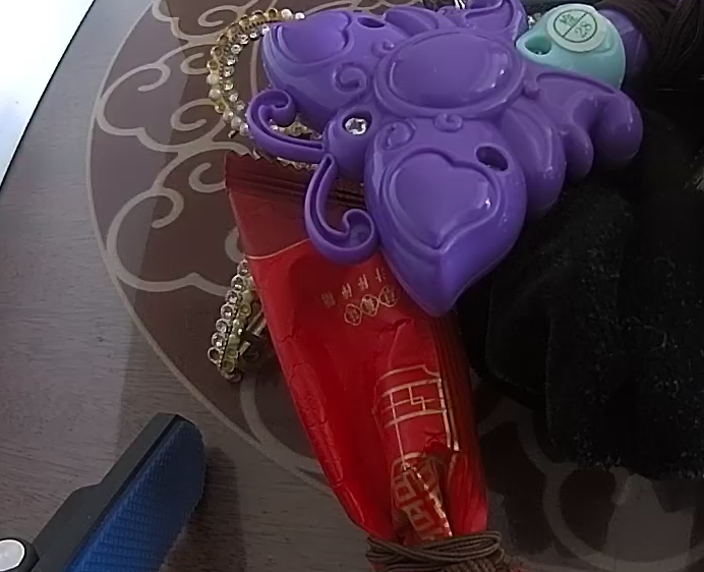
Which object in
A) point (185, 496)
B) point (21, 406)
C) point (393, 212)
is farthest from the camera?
point (21, 406)

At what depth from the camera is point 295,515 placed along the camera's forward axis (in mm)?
115

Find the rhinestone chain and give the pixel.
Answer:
(229, 322)

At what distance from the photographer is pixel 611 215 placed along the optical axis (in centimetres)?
8.6

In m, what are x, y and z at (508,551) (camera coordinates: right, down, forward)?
(0.027, 0.049, 0.105)

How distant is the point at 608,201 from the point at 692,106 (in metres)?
0.027

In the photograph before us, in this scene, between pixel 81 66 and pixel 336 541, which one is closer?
pixel 336 541

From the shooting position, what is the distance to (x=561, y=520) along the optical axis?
0.346 ft

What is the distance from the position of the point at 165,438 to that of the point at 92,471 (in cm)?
3.2

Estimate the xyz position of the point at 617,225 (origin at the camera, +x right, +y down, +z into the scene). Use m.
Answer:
(0.038, -0.009, 0.085)

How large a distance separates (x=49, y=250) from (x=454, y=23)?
124 millimetres

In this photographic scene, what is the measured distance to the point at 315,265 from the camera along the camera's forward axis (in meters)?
0.098

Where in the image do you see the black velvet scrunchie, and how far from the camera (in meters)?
[612, 322], 0.080 meters

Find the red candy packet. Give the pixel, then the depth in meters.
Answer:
[397,413], 0.088 meters

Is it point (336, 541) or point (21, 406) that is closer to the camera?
point (336, 541)

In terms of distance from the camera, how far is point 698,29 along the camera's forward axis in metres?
0.092

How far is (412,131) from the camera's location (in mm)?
85

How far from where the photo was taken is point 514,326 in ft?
0.276

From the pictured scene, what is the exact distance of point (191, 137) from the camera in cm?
17.4

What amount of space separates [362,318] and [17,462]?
0.313 feet

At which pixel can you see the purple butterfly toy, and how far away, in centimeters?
(437, 138), 8.4 centimeters
